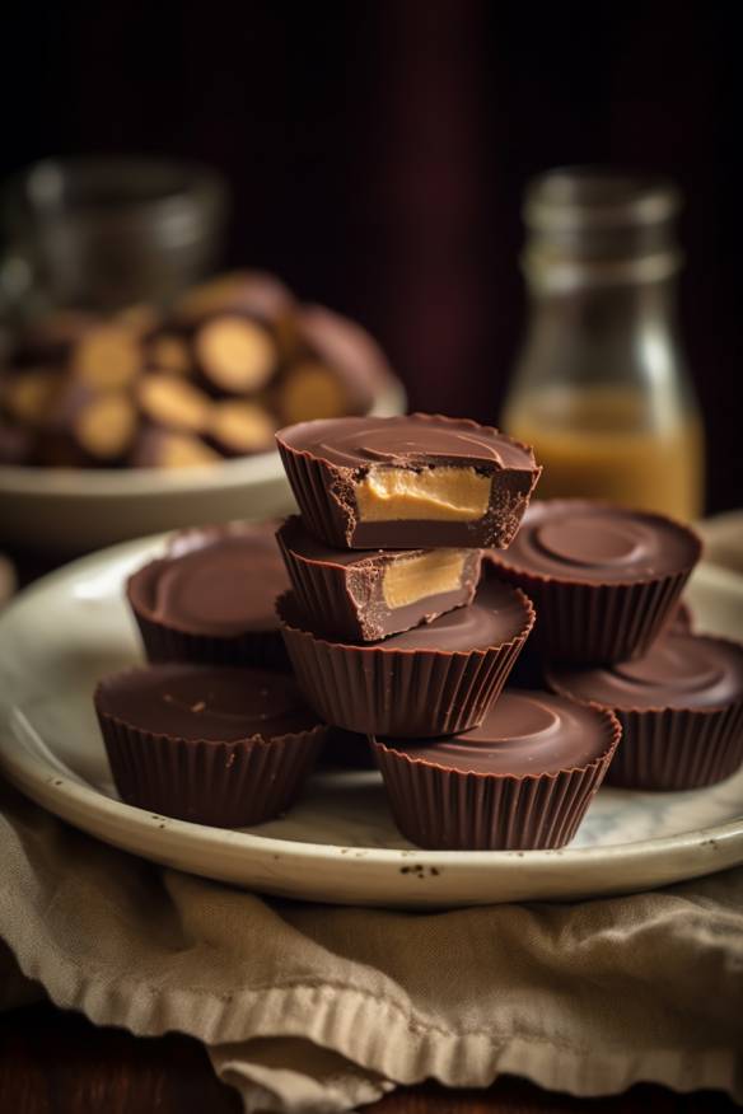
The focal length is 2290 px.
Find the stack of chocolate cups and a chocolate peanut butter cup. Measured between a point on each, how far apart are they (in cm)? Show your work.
Stack of chocolate cups: at (429, 628), depth ~ 43.6 cm
Chocolate peanut butter cup: at (409, 482), depth ~ 42.8 cm
Gap across the image ~ 2.8 cm
Depth gap = 43.6 - 42.8 = 0.8 cm
Total distance = sqrt(gap across the image**2 + depth gap**2) = sqrt(2.8**2 + 0.8**2) = 2.9 cm
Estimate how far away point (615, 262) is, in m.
0.62
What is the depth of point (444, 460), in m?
0.43
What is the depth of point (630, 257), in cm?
61.9
